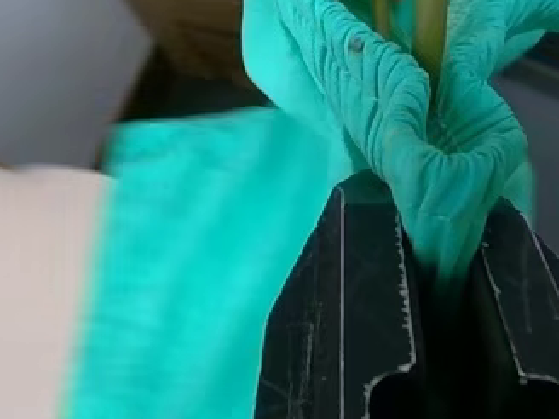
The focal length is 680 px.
<question>how far away is the spot at pixel <539, 249> from the camera in this shot
I need it in mm. Number only.</question>
<answer>68</answer>
<question>The spot at pixel <457, 196> vs the spot at pixel <343, 118>, which is nearer the lens?</question>
<answer>spot at pixel <457, 196></answer>
<question>Does the spot at pixel <368, 295> lie beyond 150 mm of the camera? (yes/no)</question>
<answer>No.</answer>
